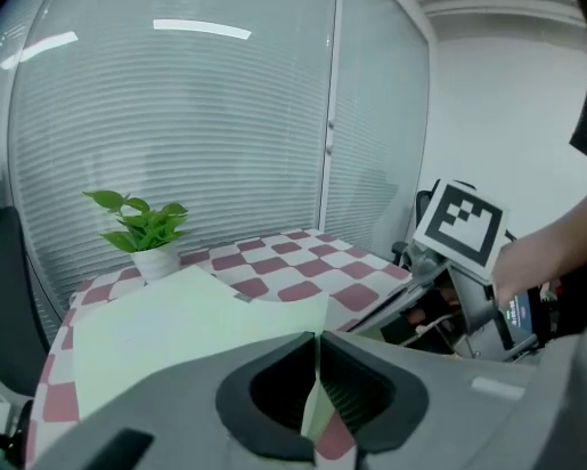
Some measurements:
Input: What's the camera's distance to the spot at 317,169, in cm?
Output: 69.6 cm
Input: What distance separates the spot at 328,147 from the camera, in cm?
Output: 67.0 cm
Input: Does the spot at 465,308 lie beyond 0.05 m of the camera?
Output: yep
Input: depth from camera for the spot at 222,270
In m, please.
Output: 0.409 m
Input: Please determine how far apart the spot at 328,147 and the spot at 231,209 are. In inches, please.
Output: 17.9 in
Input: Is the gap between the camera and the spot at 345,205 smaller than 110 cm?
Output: yep
